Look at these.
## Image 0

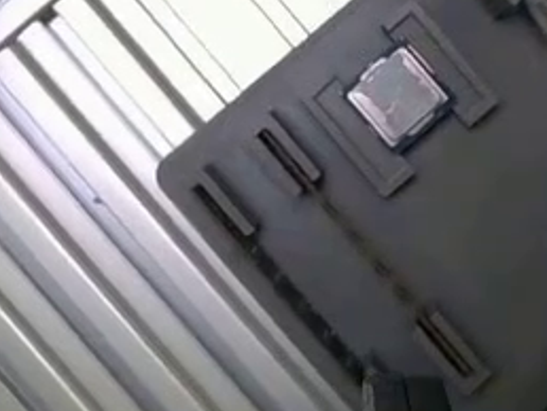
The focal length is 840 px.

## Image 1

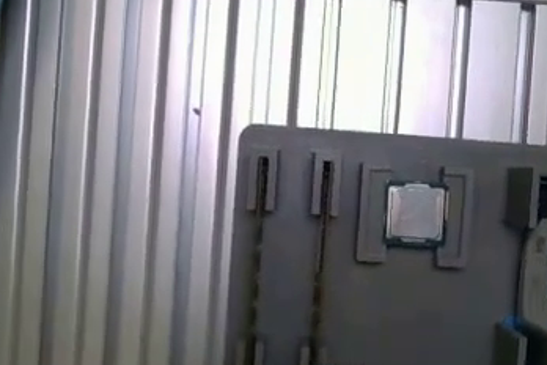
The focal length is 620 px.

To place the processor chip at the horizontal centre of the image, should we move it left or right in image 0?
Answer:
Left.
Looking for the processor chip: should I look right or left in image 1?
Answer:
Right.
